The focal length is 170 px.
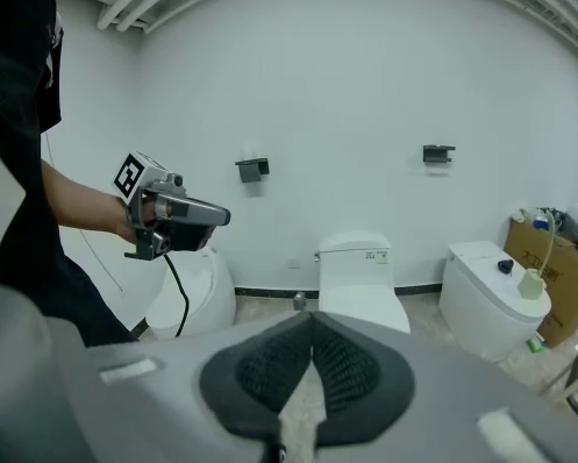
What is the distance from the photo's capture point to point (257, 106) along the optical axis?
3.194 feet

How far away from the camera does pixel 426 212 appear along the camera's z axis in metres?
0.944

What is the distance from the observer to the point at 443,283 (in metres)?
0.913

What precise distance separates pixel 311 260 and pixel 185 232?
3.560 feet

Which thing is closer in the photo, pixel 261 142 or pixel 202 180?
pixel 261 142

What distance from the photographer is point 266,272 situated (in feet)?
4.662

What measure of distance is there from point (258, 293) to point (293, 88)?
1.579 meters

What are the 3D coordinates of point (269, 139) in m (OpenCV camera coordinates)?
(-0.136, -0.583, 1.036)

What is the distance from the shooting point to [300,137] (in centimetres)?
99.0

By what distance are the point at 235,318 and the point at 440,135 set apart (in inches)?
76.80

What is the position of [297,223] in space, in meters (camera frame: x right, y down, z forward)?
(0.055, -0.052, 1.203)

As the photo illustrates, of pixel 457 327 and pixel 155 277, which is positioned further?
pixel 155 277

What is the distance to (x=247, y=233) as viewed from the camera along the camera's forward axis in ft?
4.349

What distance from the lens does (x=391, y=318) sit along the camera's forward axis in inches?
24.24

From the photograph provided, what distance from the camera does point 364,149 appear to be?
0.920m

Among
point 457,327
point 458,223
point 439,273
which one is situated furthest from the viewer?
point 439,273

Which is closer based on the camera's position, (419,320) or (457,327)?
(457,327)

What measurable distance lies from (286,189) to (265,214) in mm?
239

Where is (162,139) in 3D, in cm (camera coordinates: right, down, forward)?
(-106.4, -73.7, 120.3)

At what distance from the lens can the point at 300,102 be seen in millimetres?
910

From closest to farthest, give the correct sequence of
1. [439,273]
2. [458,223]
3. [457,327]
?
[457,327] < [458,223] < [439,273]

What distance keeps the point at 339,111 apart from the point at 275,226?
33.83 inches

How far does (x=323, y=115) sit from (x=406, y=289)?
139.2 cm
